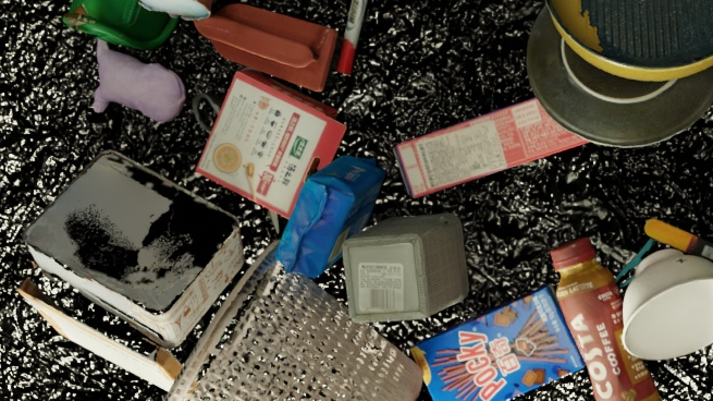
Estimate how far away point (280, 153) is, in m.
0.981
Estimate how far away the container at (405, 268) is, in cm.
94.9
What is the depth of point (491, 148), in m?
0.921
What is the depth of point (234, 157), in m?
1.030
